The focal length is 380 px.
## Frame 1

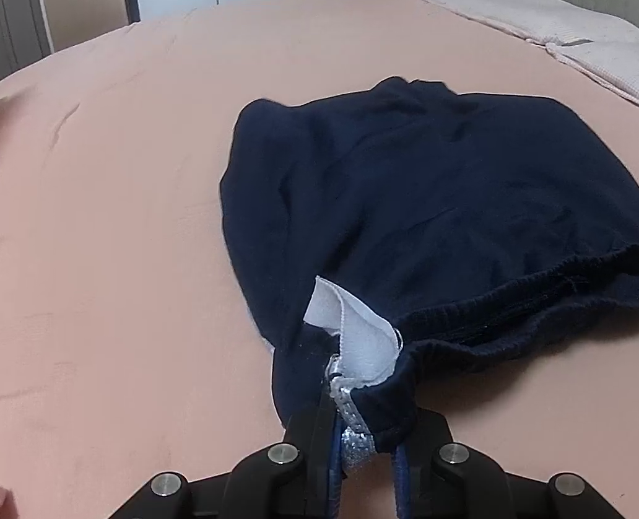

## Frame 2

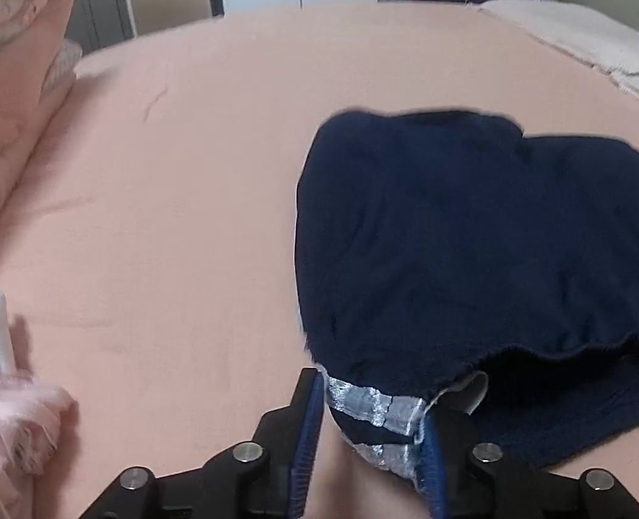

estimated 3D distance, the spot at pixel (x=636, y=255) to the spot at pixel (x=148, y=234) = 13.3 in
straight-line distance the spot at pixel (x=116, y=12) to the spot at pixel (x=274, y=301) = 94.7 in
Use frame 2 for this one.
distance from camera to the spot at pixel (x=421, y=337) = 6.5 in
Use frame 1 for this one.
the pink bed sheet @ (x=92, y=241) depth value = 8.6 in
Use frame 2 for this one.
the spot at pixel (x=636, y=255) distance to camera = 7.2 in
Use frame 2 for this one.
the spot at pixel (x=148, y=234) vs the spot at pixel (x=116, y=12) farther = the spot at pixel (x=116, y=12)
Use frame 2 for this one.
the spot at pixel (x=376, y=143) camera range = 11.2 in
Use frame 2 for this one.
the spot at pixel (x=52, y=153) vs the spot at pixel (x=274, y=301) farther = the spot at pixel (x=52, y=153)
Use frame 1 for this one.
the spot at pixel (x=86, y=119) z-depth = 14.9 in
